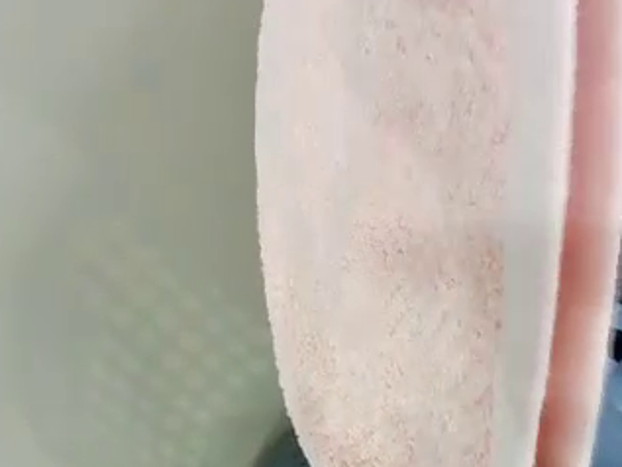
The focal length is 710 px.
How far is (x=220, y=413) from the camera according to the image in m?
0.531

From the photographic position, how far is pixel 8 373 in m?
0.491

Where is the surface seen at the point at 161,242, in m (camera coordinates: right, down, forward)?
(-0.107, 0.005, 0.502)

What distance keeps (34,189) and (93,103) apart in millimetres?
74

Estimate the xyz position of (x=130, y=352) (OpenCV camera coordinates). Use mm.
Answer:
(-135, 86, 509)

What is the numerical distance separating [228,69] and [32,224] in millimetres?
178

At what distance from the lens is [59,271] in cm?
49.0

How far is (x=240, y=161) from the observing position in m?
0.506

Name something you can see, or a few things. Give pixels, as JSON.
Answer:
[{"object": "towel", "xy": [436, 232]}]

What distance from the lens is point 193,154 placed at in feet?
1.635

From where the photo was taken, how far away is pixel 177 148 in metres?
0.495

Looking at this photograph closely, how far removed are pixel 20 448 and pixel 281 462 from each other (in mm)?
206

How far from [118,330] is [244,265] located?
0.105 m

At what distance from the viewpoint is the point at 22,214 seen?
1.569ft

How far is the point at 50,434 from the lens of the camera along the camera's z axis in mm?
504
